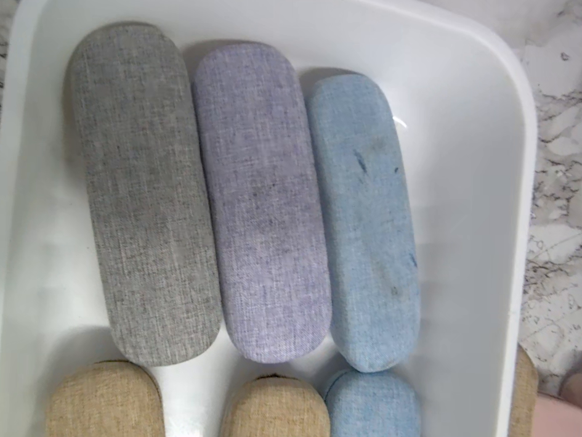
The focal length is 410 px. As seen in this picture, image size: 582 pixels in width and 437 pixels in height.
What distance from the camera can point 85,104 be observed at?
0.595 feet

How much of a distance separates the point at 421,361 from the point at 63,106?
238 millimetres

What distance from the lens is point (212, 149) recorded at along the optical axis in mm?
204

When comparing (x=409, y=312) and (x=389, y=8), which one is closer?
(x=389, y=8)

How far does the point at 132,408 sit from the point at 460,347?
17.6 cm

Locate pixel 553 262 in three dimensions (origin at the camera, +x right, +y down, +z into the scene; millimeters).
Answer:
(183, 32, 343)

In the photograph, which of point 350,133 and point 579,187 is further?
point 579,187

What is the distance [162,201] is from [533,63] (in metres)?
0.279

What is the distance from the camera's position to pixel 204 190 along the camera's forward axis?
20.3 centimetres

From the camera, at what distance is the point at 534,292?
13.22 inches

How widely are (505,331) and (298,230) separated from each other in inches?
4.40

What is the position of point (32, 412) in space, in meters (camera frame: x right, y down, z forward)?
(-0.127, 0.090, 0.176)

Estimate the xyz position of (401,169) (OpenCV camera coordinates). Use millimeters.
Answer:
(59, -24, 257)

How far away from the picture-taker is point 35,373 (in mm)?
177

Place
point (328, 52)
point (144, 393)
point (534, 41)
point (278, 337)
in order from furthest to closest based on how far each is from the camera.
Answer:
1. point (534, 41)
2. point (328, 52)
3. point (278, 337)
4. point (144, 393)

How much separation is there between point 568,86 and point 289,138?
0.236 meters

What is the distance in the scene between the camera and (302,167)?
0.220m

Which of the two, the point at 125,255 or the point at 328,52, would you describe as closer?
the point at 125,255

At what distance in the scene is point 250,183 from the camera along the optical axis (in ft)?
0.680

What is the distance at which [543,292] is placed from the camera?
0.339 meters

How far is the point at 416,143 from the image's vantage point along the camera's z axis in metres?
0.274

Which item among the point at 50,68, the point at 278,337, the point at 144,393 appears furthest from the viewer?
the point at 278,337

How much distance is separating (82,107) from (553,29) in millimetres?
324
